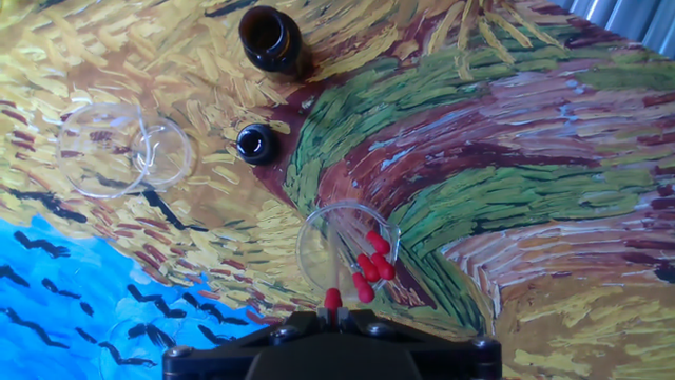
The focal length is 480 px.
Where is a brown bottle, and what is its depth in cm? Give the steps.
Location: (275, 48)
Edges: (248, 57), (299, 31)
Size in the image = √((299 - 248)² + (57 - 31)²) = 57 px
Real size ≈ 5.2 cm
Distance = focal length · real size / size in the image = 480 · 5.2 / 57 = 43.8 cm
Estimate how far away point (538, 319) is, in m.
0.498
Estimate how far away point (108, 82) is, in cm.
52.3
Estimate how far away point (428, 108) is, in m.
0.498
